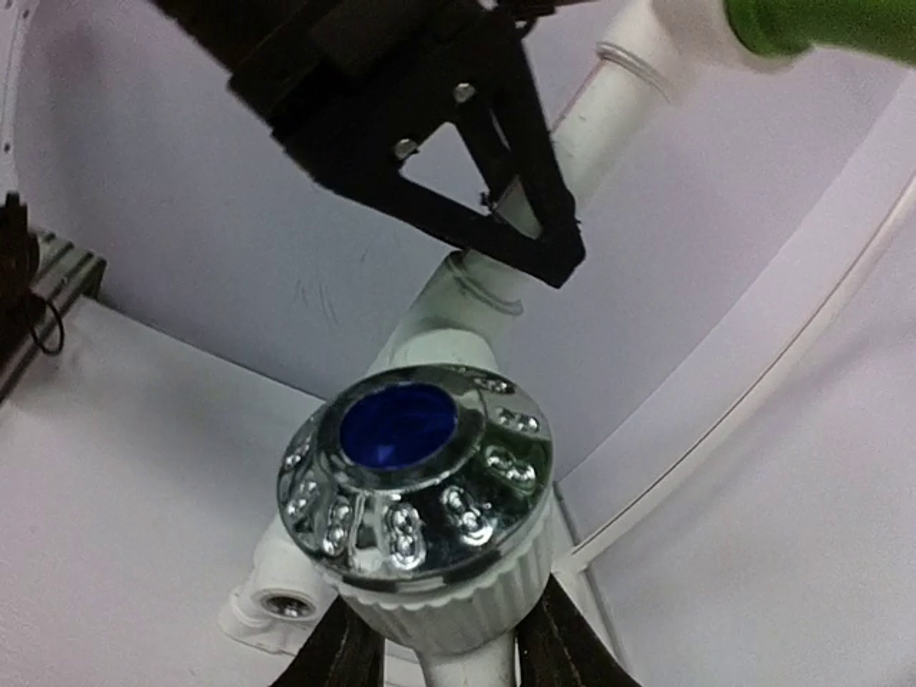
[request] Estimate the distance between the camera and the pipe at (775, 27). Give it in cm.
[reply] 8.1
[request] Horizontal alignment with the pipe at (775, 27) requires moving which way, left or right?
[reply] right
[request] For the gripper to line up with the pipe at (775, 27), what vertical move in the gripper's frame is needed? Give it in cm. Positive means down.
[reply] -11.8
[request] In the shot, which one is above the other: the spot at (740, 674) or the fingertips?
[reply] the fingertips
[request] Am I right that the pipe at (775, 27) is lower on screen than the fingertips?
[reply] no
